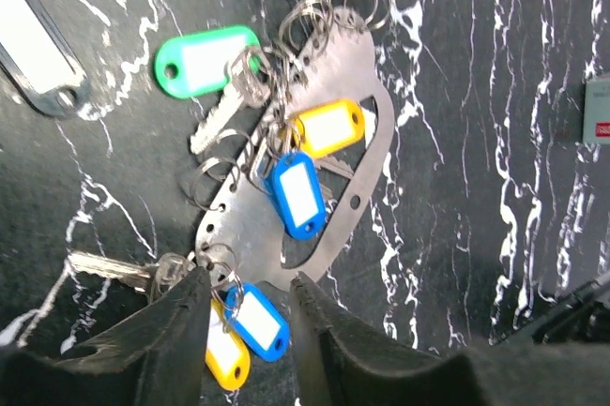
**Question:** Is the blue tag @ 257,323's width bigger than 5 centimeters?
Options: No | Yes
**Answer:** No

**Question:** Please work out how wide the yellow key @ 329,124 is.
Options: 2.3 centimeters | 1.1 centimeters
**Answer:** 2.3 centimeters

